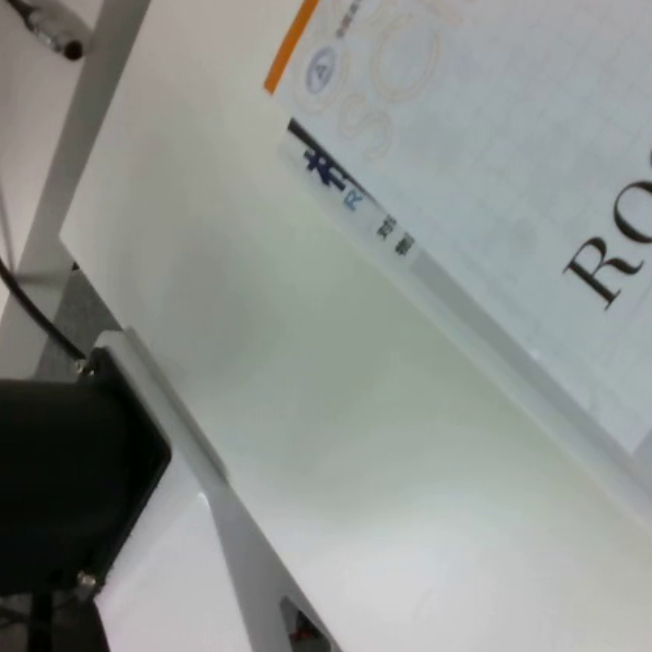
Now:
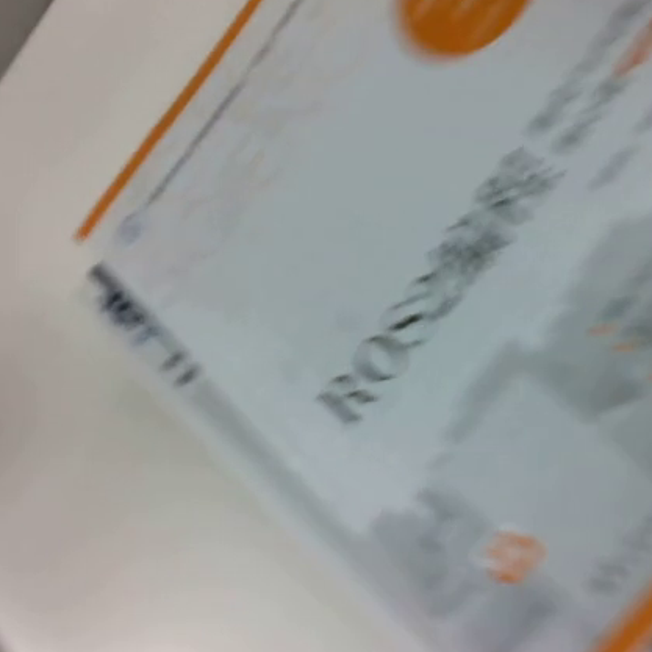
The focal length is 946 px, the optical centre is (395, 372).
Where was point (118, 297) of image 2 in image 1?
[320, 155]
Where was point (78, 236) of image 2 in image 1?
[269, 85]
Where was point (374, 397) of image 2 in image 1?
[640, 266]
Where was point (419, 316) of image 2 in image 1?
out of view
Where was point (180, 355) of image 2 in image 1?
[393, 220]
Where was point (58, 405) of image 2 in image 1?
[279, 279]
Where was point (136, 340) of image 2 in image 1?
[347, 202]
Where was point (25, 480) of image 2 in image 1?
[258, 362]
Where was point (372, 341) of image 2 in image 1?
[634, 189]
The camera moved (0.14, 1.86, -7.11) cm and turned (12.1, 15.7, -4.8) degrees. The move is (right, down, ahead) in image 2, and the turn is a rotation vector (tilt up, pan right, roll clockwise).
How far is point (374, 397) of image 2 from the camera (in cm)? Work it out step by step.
Match in image 1: (640, 266)
Lens distortion: small
Without the rotation = (640, 266) rotated by (-12.1, -15.7, 4.8) degrees = (374, 477)
Parallax in y = 477 - 397 = 80 px
Pixels from centre = 477 - 372 = 105 px
Depth = (focal length × move down - pixels from centre × move ahead) / parallax = (946 × 1.86 - 105 × (-7.11)) / 80 = (1759.56 - (-746.55)) / 80 = 2506.11 / 80 = 31.3 cm
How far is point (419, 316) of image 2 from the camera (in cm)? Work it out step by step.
Match in image 1: out of view, so can't triangulate
Estimated depth ≈ 31.0 cm
